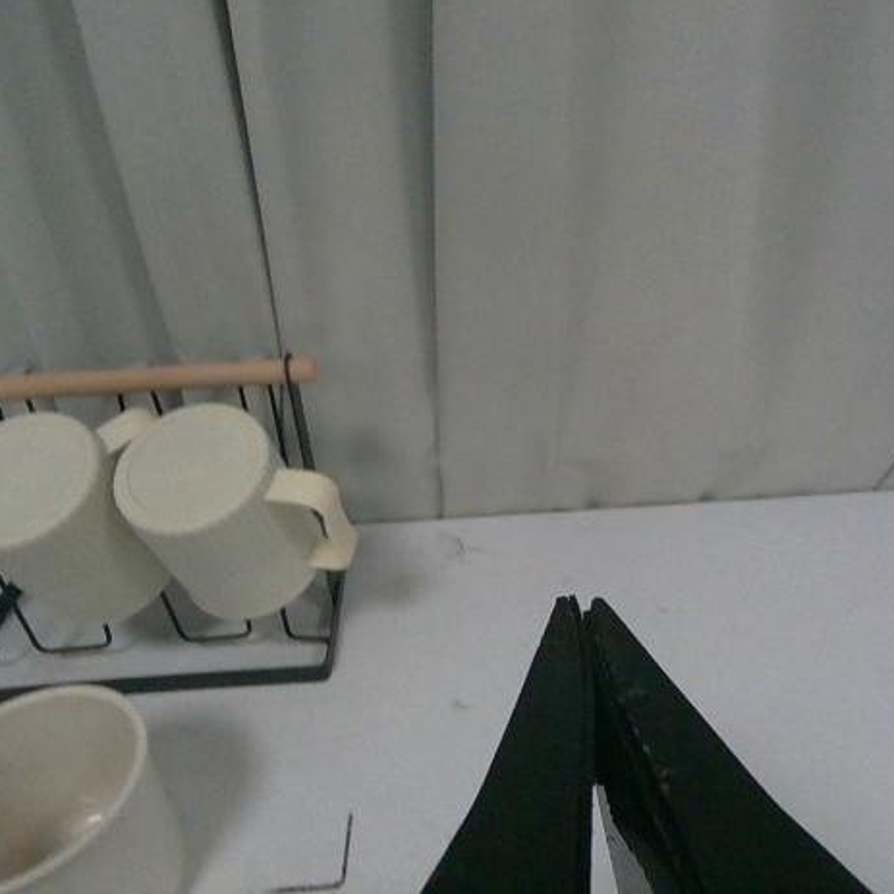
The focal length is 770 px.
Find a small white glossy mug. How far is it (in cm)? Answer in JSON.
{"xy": [26, 493], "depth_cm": 35.0}
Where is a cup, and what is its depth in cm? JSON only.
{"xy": [205, 489], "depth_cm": 35.4}
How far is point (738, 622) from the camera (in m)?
0.486
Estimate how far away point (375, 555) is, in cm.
55.6
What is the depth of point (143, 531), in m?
0.347
